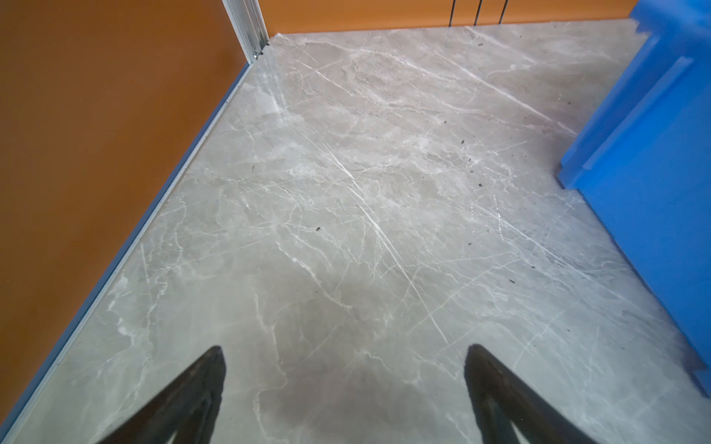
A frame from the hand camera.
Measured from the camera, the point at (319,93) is 323mm away.
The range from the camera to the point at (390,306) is 177mm.
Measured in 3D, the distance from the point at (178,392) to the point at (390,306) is 134mm.
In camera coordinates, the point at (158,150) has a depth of 321mm.
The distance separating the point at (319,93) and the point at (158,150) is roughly 219mm.
